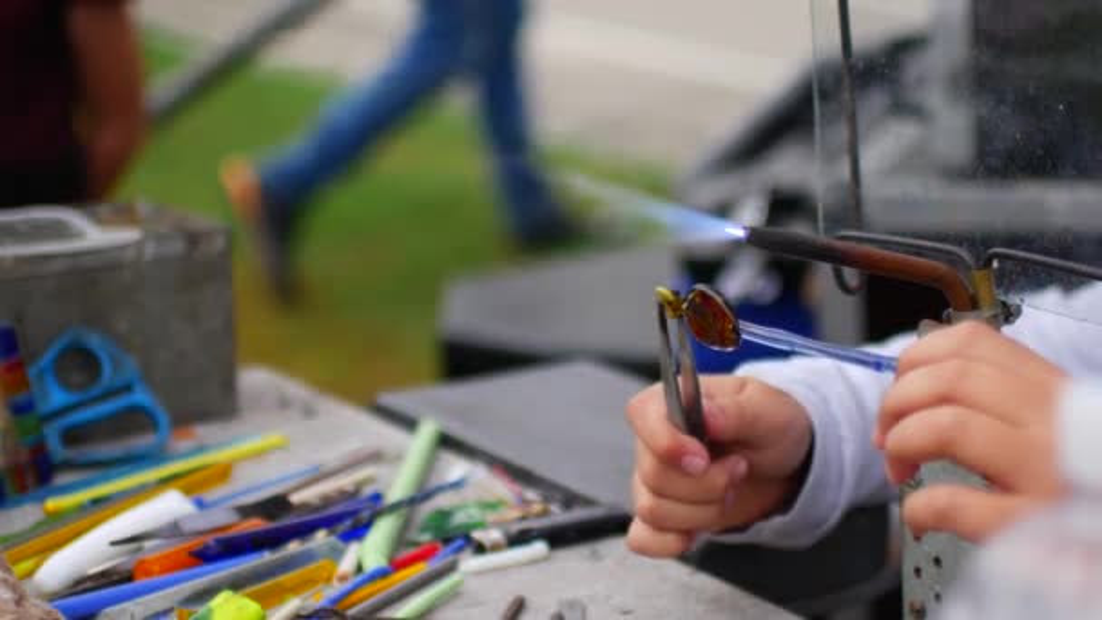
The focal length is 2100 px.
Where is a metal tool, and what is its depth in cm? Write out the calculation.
Location: (252, 508)
Endpoints: (113, 542), (379, 455)
Size in the image = sqrt((379 - 113)^2 + (542 - 455)^2) = 280 px
Real size: about 16.6 cm
Distance from the camera = focal length * real size / size in the image = 2100 * 16.6 / 280 = 124.5 cm
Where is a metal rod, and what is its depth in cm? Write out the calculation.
Location: (867, 261)
Endpoints: (747, 231), (970, 289)
Size in the image = sqrt((970 - 747)^2 + (289 - 231)^2) = 230 px
Real size: about 11.8 cm
Distance from the camera = focal length * real size / size in the image = 2100 * 11.8 / 230 = 107.7 cm
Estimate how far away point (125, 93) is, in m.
2.184
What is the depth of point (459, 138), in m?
4.568
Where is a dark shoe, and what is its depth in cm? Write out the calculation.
Location: (261, 225)
Endpoints: (231, 158), (294, 300)
Size in the image = sqrt((294 - 231)^2 + (300 - 158)^2) = 155 px
Real size: about 24.7 cm
Distance from the camera = focal length * real size / size in the image = 2100 * 24.7 / 155 = 334.6 cm
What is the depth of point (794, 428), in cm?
121.1
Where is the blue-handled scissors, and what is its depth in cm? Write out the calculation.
Location: (93, 399)
Endpoints: (46, 352), (153, 455)
Size in the image = sqrt((153 - 46)^2 + (455 - 352)^2) = 149 px
Real size: about 9.8 cm
Distance from the camera = focal length * real size / size in the image = 2100 * 9.8 / 149 = 138.1 cm
